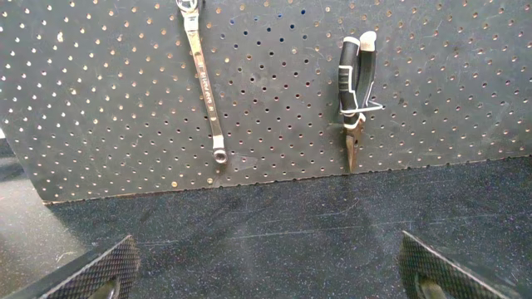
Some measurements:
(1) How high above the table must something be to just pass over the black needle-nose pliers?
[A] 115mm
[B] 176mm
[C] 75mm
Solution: B
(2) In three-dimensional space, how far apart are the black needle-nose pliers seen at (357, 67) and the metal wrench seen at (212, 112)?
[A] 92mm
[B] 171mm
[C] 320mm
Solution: B
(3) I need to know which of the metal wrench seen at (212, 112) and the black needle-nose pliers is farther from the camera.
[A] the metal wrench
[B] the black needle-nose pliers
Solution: A
